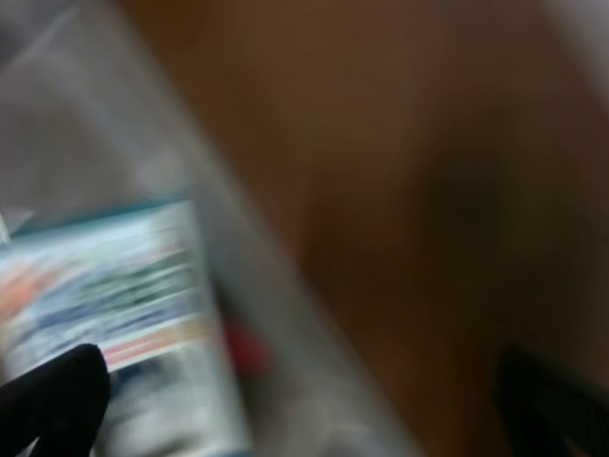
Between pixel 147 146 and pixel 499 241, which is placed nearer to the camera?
pixel 147 146

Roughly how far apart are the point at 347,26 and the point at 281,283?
0.176m

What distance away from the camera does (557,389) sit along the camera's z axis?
7.5 centimetres

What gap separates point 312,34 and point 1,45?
0.181 meters

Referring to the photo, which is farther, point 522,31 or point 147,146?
point 522,31

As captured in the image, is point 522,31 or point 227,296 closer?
point 227,296

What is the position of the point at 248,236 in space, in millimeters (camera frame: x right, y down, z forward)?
(-35, 5, 251)

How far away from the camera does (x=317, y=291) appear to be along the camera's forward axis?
260 millimetres

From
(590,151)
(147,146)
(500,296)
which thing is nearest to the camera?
(147,146)

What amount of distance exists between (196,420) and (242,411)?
4.4 centimetres

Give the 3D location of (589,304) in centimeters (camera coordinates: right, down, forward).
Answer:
(21.4, 5.7, 31.3)

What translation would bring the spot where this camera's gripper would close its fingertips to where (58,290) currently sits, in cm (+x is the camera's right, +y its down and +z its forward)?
(-10.6, -0.7, 8.4)

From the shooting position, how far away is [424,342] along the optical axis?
10.93 inches

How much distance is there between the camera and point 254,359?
0.811ft

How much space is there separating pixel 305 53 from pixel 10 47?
170 mm

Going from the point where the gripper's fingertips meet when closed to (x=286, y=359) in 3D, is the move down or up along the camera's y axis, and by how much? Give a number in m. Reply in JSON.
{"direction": "down", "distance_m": 0.046}

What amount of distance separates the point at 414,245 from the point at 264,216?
104mm

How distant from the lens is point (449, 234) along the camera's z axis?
287 millimetres

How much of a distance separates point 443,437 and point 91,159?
0.283m

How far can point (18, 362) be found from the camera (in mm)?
214

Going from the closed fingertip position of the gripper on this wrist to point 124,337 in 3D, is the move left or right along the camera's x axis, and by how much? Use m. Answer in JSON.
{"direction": "left", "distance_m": 0.080}

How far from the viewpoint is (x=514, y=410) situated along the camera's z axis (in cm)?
9.0

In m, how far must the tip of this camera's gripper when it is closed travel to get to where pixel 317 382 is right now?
0.173

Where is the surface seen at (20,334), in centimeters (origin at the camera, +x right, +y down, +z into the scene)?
(-13.2, 5.0, 18.7)

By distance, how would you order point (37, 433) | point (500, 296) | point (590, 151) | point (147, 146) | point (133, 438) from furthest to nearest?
point (590, 151), point (500, 296), point (147, 146), point (133, 438), point (37, 433)

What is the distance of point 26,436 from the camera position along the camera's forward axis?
0.227 feet

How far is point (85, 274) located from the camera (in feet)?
0.598
